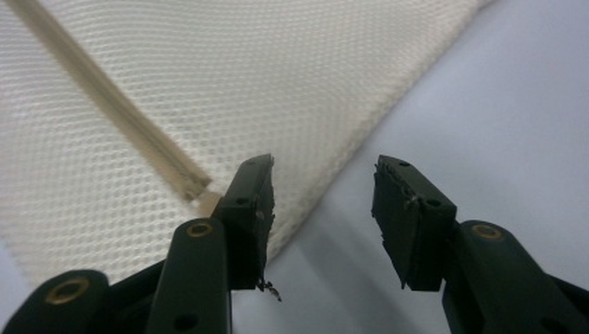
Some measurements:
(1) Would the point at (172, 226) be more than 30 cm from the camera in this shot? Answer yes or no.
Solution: No
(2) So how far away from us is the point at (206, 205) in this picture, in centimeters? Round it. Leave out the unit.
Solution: 12
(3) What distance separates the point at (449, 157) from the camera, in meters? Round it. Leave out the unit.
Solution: 0.14
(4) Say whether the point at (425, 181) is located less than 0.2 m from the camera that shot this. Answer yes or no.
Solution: Yes
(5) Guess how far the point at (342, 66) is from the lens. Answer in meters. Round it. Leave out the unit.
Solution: 0.16
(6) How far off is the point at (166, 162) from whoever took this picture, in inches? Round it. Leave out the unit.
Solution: 6
